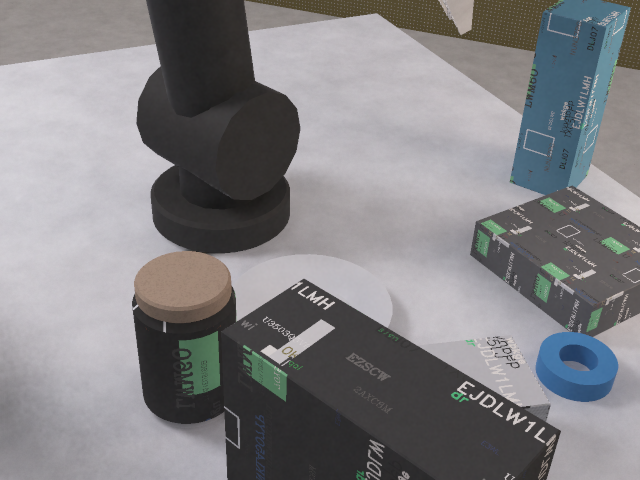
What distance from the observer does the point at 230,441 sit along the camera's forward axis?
18.21 inches

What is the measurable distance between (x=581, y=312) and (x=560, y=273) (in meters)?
0.041

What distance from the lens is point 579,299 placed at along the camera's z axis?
0.723 meters

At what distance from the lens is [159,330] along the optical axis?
0.583 m

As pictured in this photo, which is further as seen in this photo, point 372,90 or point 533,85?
point 372,90

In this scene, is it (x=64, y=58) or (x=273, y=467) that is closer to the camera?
(x=273, y=467)

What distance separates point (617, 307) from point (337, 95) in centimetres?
52.1

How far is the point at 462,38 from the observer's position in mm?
2991

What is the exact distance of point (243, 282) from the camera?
2.496 feet

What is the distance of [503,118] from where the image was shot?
3.566ft

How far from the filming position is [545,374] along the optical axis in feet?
2.248

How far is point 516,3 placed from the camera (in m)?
2.855

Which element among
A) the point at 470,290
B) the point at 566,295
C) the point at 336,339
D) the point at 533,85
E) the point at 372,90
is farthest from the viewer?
the point at 372,90

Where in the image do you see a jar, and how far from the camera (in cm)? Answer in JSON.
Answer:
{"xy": [183, 334], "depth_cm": 58.2}

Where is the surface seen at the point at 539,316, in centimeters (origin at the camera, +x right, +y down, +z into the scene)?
(20.1, 7.0, 76.3)

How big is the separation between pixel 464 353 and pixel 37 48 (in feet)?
8.278

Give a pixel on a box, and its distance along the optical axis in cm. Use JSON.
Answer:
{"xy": [567, 93], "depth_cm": 86.3}

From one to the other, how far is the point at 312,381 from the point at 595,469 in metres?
0.327

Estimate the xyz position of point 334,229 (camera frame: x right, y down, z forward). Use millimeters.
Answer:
(15, -11, 865)
